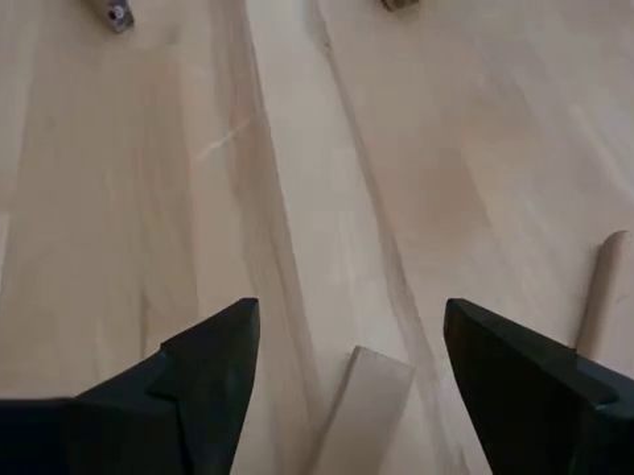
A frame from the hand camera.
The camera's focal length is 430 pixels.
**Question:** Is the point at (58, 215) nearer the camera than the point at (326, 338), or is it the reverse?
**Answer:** The point at (326, 338).

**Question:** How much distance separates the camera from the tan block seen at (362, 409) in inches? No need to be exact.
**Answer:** Approximately 7 inches.

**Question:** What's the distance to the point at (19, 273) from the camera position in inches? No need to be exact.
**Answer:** Approximately 8 inches.

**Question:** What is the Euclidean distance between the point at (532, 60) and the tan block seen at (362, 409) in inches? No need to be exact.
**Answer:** Approximately 9 inches.

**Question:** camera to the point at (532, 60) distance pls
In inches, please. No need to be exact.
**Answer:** Approximately 10 inches.

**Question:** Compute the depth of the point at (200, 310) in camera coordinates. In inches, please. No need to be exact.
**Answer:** Approximately 7 inches.

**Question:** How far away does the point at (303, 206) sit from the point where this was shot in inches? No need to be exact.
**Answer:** Approximately 8 inches.

